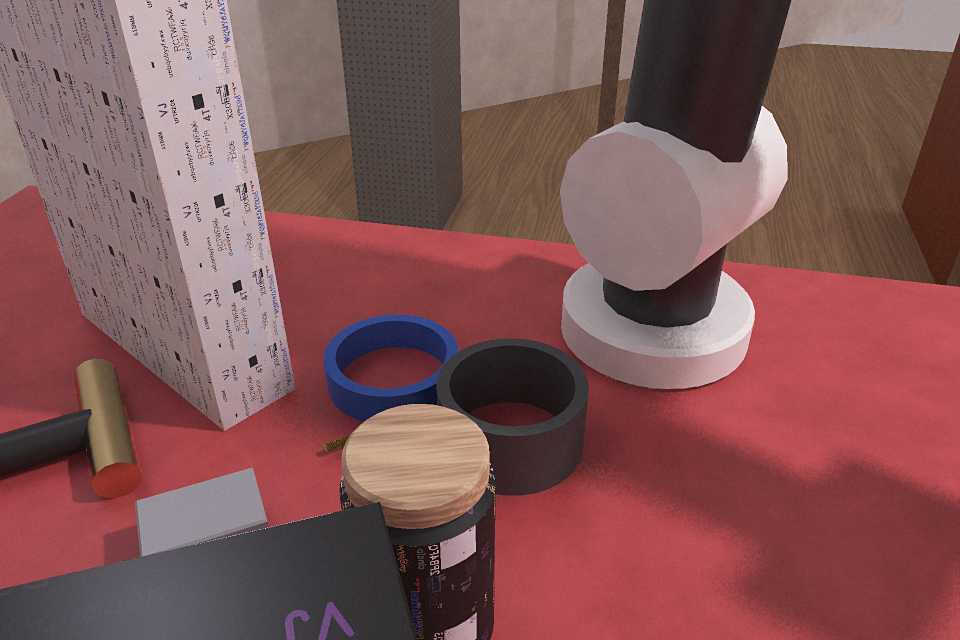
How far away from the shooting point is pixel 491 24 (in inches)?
133.38

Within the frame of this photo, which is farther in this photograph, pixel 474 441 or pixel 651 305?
pixel 651 305

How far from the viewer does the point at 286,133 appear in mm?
3192

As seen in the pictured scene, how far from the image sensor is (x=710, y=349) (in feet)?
1.750

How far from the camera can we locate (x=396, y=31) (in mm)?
2239

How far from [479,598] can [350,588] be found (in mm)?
187

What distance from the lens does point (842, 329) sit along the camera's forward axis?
0.608 m

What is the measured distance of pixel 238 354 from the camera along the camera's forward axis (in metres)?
0.500

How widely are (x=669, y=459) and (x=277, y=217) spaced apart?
17.62 inches

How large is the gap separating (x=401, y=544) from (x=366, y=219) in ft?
7.756

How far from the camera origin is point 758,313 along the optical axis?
2.052ft

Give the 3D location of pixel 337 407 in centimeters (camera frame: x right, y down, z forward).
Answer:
(-9.6, 5.9, 53.5)

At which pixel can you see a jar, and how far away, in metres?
(431, 512), 0.308 metres

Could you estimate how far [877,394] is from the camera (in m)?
0.545

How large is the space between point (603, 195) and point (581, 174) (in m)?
0.020

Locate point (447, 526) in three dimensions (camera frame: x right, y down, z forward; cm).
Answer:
(-1.3, 8.2, 31.7)

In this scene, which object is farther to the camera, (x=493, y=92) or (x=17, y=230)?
(x=493, y=92)

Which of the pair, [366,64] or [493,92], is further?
[493,92]
